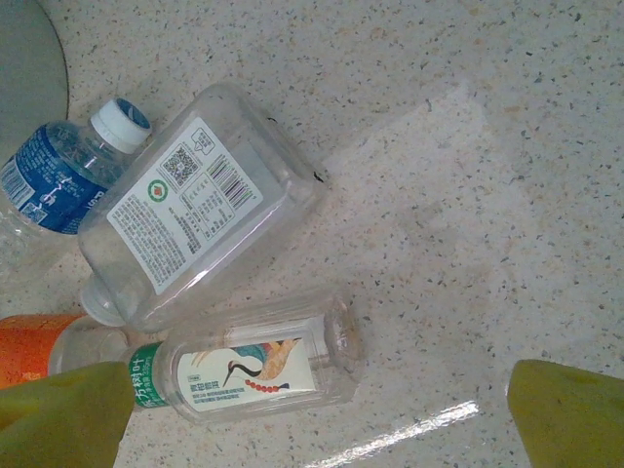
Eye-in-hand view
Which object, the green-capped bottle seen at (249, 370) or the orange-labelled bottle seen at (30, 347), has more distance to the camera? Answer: orange-labelled bottle
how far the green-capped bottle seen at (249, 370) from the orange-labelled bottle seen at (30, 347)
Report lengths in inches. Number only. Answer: 5.8
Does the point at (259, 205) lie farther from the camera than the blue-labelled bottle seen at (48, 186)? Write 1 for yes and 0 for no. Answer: 0
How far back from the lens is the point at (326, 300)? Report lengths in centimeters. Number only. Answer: 23.3
